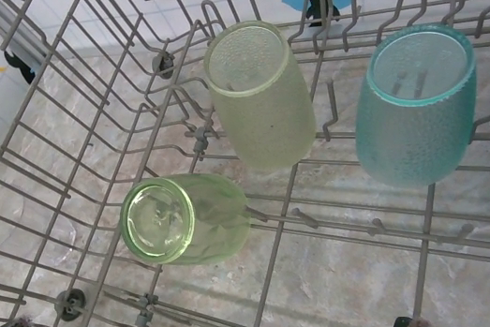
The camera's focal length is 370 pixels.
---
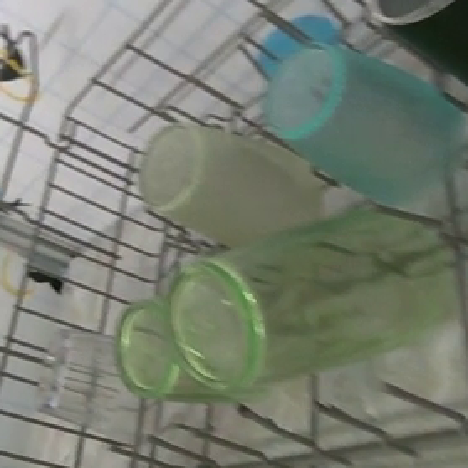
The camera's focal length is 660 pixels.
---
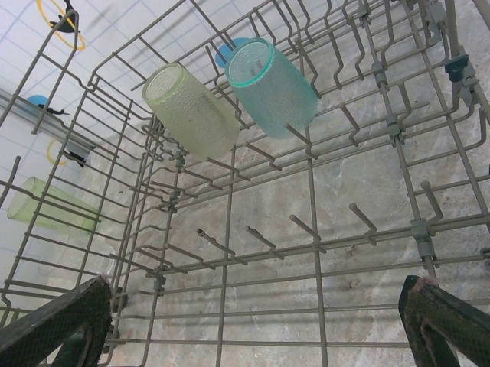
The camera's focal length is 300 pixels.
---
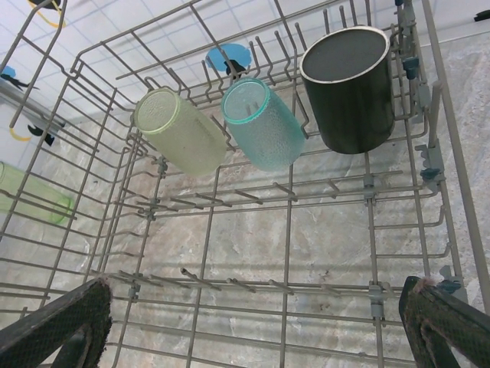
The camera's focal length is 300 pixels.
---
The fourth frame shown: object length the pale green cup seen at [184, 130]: 12.8 cm
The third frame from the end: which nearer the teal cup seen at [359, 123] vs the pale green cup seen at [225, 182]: The teal cup
